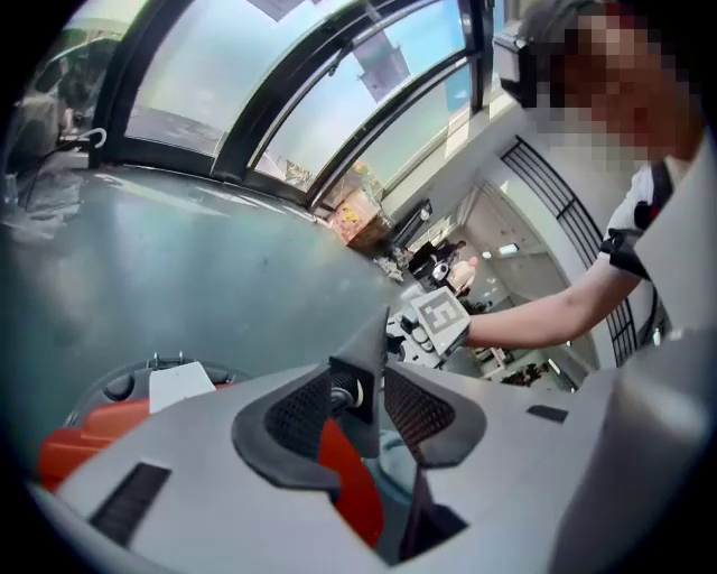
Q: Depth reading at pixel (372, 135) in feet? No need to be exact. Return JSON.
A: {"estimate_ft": 4}
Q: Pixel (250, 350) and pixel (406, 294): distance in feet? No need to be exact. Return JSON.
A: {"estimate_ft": 6}
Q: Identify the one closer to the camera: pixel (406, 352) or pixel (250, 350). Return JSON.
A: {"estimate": "pixel (406, 352)"}
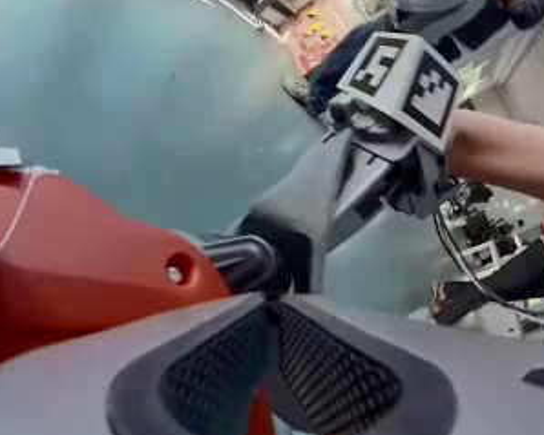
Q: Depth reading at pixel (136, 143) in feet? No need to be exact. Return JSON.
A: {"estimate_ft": 2}
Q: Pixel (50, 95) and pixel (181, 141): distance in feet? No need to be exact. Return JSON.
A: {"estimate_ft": 1}
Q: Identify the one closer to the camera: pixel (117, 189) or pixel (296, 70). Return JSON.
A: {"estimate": "pixel (117, 189)"}
